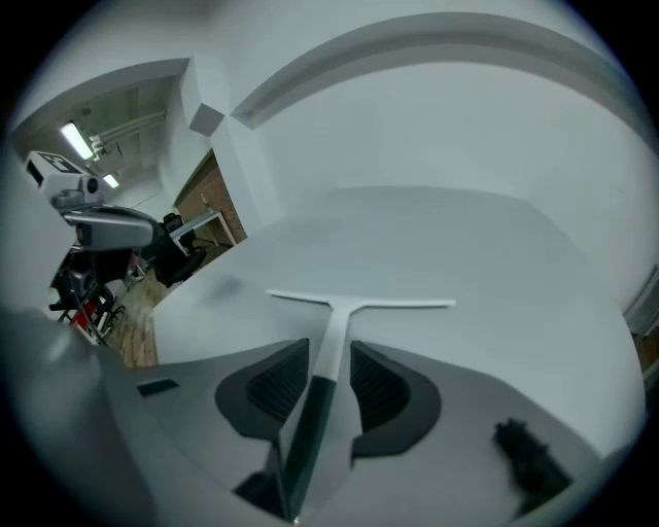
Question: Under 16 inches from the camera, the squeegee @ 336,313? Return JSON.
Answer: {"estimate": true}

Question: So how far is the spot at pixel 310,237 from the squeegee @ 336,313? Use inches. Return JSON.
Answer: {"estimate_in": 10.6}

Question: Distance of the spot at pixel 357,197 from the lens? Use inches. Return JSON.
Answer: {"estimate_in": 25.5}

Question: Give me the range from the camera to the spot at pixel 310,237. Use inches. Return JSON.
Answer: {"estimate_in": 15.7}

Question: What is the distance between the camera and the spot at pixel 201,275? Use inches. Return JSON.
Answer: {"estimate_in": 14.3}

